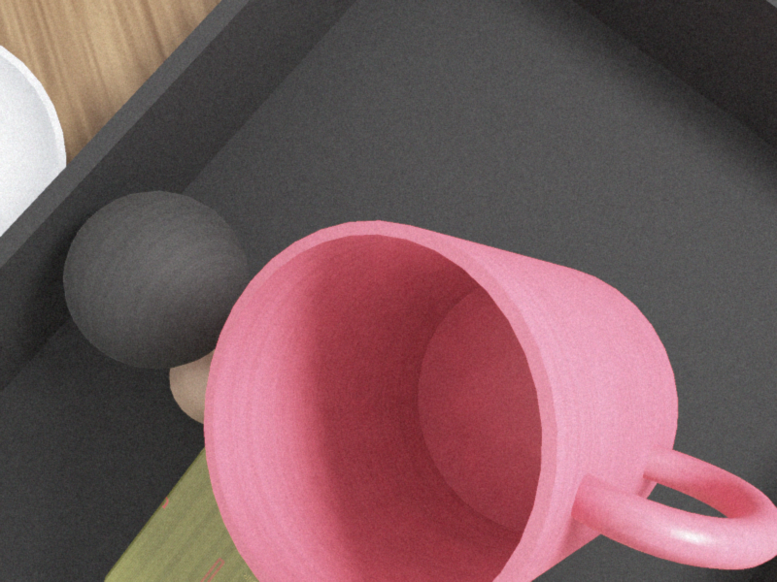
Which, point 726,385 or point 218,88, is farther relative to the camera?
point 726,385

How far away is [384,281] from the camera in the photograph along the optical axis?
0.225 metres

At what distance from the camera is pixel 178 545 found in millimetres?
243

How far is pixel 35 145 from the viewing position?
1.114ft

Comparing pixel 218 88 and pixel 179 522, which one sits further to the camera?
pixel 218 88

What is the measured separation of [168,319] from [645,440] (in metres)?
0.149

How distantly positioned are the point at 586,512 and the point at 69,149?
11.29 inches

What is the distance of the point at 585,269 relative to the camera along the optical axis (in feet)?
1.110

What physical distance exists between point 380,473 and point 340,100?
0.179 metres

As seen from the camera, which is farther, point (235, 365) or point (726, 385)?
point (726, 385)

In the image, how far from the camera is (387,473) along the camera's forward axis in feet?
0.817

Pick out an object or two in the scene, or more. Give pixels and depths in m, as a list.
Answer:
- ball (154, 278): 0.249 m

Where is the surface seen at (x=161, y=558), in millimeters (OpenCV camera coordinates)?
(-70, 83, 244)

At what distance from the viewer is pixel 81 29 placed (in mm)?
362

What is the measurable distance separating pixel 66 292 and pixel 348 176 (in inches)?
5.24

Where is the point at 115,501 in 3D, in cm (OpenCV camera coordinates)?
(-11.2, 8.6, 32.2)

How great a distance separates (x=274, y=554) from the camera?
0.619 feet

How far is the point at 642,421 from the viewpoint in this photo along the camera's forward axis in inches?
7.95
